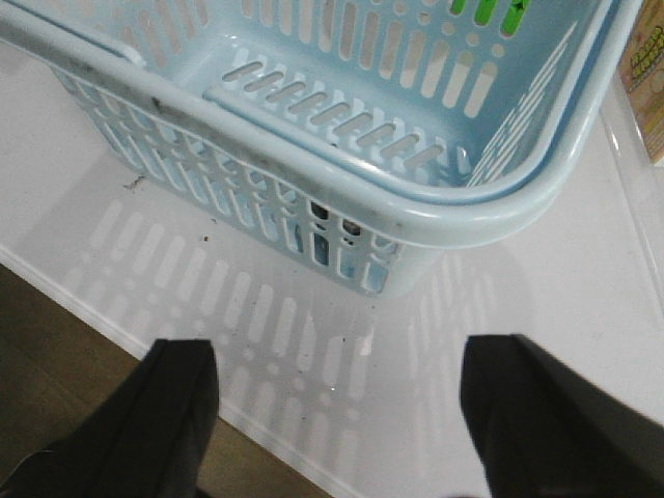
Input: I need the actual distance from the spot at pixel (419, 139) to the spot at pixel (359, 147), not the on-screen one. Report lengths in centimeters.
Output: approximately 5.1 centimeters
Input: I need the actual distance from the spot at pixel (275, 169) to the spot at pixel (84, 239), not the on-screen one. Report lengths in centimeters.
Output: approximately 23.8 centimeters
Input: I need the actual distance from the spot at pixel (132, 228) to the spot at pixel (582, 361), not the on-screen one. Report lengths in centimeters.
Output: approximately 33.4 centimeters
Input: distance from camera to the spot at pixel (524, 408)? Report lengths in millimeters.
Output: approximately 85 millimeters
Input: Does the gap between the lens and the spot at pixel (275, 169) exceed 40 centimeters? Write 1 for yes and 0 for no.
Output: 0
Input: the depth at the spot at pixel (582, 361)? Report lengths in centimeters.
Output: approximately 35.3 centimeters
